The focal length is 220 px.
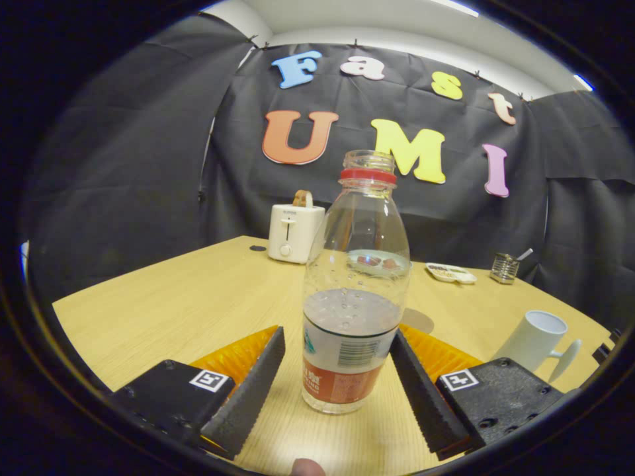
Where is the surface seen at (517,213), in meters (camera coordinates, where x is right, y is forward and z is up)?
(0.973, 0.719, 0.154)

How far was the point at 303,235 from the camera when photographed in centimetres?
55.7

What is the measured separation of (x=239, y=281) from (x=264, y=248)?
288 millimetres

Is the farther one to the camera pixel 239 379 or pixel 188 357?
pixel 188 357

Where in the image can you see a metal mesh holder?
[504,268]

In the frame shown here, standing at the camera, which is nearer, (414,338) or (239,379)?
(239,379)

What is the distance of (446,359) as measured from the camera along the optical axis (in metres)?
0.084

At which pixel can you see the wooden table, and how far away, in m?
(171, 311), 0.261 m

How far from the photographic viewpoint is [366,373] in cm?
11.0

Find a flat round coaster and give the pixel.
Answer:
[417,321]

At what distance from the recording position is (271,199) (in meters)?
0.861

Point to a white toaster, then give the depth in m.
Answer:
[294, 231], 0.556 m

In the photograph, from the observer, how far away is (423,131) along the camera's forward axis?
2.477 ft

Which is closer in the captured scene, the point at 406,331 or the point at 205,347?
the point at 406,331

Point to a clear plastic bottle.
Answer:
(351, 317)

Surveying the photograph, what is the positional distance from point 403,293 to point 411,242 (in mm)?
777

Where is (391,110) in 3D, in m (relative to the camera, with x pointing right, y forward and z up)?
(0.309, 0.760, 0.653)

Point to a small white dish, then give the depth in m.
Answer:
[450, 272], 0.569 m

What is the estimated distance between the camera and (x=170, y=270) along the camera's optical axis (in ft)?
1.334

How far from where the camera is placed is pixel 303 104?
2.623 ft

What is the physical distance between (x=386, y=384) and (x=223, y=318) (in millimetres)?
238

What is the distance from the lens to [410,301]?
390 mm

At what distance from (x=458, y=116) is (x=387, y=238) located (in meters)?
1.104
